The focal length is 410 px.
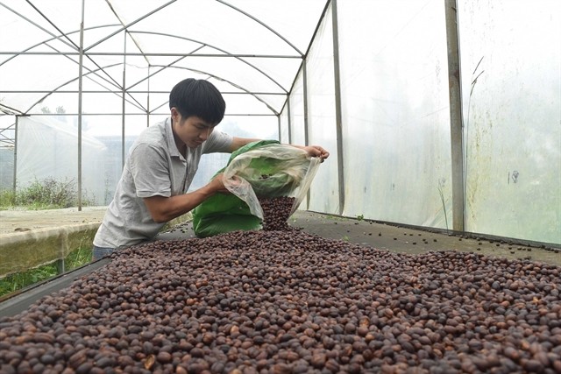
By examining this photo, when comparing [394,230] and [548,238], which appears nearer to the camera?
[548,238]

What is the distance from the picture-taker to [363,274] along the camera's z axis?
1.85m

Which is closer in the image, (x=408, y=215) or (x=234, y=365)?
(x=234, y=365)

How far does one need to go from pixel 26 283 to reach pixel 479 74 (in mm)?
3671

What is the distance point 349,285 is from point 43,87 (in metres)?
12.2

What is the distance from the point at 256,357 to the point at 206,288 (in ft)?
1.84

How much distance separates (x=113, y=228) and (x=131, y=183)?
0.36 meters

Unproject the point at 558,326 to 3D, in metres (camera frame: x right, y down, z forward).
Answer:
(0.79, 0.40, 1.18)

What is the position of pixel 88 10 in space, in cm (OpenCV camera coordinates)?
(-354, -328, 762)

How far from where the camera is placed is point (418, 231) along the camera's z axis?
3.66 metres

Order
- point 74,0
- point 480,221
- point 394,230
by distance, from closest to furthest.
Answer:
point 480,221 < point 394,230 < point 74,0

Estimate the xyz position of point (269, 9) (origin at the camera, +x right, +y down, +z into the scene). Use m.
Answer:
(-0.20, -3.20, 7.40)

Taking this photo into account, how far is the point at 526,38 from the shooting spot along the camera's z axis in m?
2.63

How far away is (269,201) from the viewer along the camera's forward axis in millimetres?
3234

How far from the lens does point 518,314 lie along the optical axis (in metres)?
1.31

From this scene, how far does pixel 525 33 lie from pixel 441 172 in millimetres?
1304

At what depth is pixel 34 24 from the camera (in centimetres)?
743

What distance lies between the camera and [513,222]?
2805 millimetres

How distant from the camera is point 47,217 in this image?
20.0ft

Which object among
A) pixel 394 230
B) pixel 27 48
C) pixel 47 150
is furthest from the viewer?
pixel 47 150

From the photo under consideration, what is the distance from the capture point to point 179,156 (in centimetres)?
279

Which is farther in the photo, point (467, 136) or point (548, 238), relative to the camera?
point (467, 136)

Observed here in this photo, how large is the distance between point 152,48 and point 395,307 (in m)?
10.1
